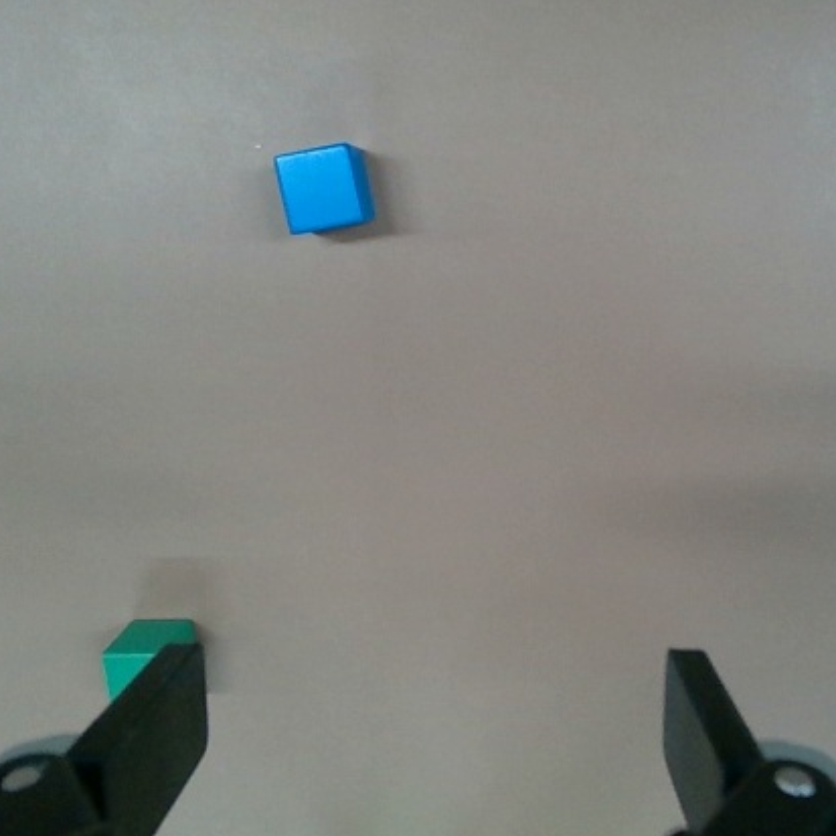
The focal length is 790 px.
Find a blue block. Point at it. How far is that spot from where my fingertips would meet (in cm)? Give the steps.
Where the fingertips would meet: at (443, 668), depth ≈ 16.4 cm
Blue block: at (326, 191), depth ≈ 49.2 cm
Forward = object depth - fingertip depth = 49.2 - 16.4 = 32.8 cm
Right of the fingertips ≈ -9.5 cm
Down from the fingertips ≈ -18.1 cm
Straight-line distance = √(forward² + right² + down²) = √(32.8² + (-9.5)² + (-18.1)²) = 38.6 cm
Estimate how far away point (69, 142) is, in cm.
53.6
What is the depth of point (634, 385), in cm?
56.6
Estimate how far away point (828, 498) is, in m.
0.581
